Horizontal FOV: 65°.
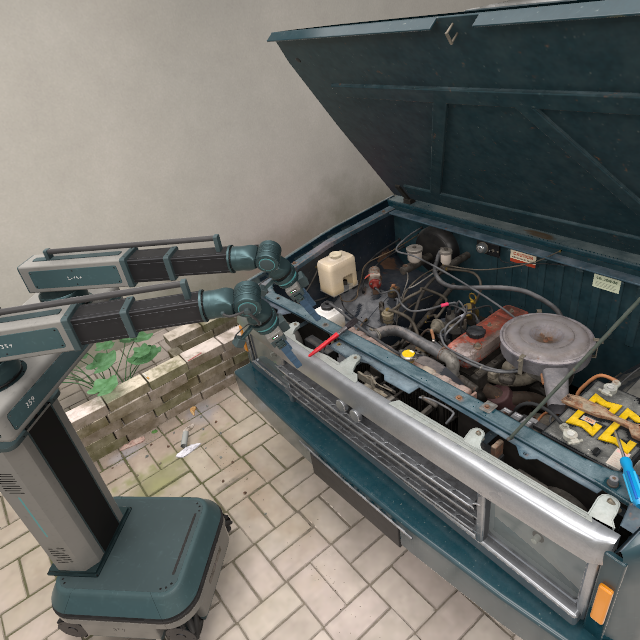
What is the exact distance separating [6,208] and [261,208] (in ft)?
5.474

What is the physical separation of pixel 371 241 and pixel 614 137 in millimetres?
1294

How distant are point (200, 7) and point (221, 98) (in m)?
0.516

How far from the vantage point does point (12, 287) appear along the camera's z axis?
2.934m

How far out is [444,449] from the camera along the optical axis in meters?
1.257

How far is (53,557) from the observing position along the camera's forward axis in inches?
68.55

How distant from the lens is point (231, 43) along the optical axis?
3213 mm

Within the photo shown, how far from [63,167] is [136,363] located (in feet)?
3.961

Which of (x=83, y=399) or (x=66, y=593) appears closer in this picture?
(x=66, y=593)

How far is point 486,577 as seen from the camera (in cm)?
128.9

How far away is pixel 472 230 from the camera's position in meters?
2.094

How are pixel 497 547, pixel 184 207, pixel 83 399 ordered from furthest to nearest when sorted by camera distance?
pixel 184 207, pixel 83 399, pixel 497 547

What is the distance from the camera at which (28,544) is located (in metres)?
2.232

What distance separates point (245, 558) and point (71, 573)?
639 millimetres

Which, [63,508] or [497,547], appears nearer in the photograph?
[497,547]

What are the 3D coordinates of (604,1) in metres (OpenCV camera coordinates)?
(0.512, -0.573, 0.896)

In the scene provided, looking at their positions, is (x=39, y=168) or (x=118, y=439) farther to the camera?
(x=39, y=168)

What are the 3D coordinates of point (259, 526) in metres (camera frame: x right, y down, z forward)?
(-0.261, 0.890, 2.146)

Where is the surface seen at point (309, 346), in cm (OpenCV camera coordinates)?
(-3.8, 9.7, 182.5)

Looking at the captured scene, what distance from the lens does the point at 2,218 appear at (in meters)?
2.780

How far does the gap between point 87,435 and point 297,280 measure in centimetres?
173.1

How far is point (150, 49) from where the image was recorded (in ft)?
9.631

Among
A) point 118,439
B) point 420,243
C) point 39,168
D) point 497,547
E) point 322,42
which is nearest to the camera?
point 497,547
